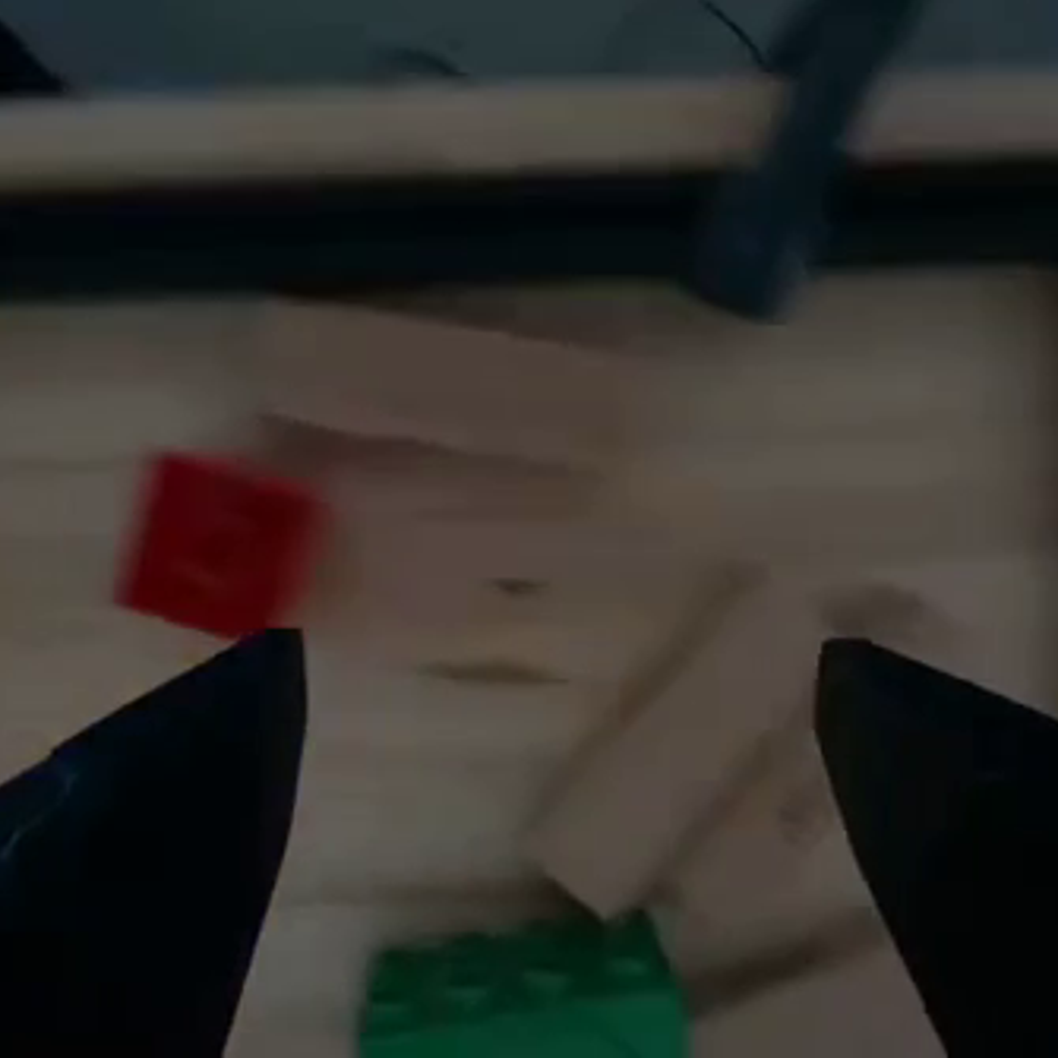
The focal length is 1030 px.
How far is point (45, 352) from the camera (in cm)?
21.4
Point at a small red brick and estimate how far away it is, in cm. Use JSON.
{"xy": [210, 541], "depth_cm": 19.7}
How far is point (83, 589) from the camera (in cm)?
21.7
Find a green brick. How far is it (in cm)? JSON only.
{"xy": [522, 983], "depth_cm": 19.9}
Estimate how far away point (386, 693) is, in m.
0.219
